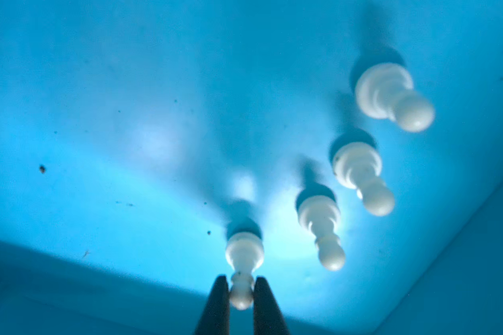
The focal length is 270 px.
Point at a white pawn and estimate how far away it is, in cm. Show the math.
Position in the image: (387, 97)
Opposite edges: (358, 80), (434, 110)
Span in the image = sqrt((434 - 358)^2 + (110 - 80)^2) = 82 px
Actual span: about 2.2 cm
Distance from the camera = focal length * actual span / span in the image = 270 * 2.2 / 82 = 7.2 cm
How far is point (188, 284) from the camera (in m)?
0.12
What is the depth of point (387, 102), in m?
0.07
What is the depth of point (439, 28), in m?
0.08
